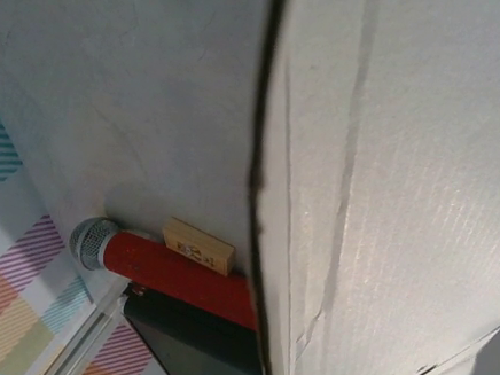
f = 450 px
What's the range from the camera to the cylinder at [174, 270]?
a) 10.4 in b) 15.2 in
b
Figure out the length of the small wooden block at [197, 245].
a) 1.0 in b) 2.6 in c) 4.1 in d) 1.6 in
b
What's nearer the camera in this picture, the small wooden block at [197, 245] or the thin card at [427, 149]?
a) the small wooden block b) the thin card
b
